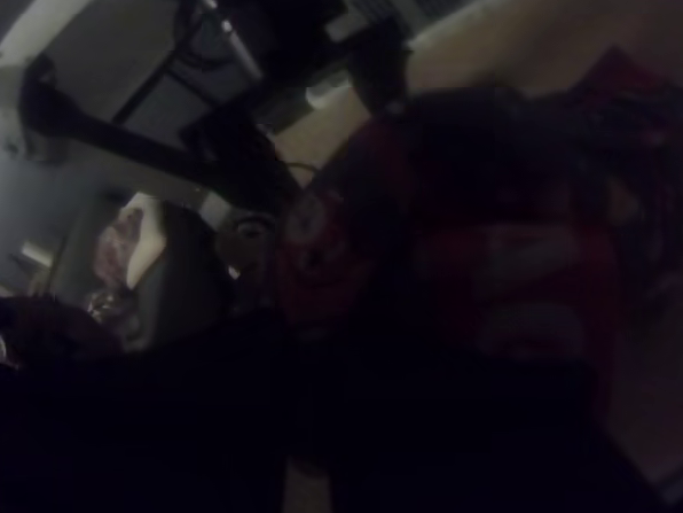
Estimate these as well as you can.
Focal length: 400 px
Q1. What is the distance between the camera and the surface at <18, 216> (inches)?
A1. 94.0 inches or so.

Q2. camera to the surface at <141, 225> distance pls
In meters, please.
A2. Its depth is about 1.871 meters.

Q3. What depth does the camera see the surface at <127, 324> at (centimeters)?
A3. It's roughly 172.9 centimeters from the lens.

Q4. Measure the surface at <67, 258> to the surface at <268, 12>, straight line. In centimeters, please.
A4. Roughly 257.7 centimeters in a straight line.

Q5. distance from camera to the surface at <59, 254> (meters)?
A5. Depth: 2.449 meters.

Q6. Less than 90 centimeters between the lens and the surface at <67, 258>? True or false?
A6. False

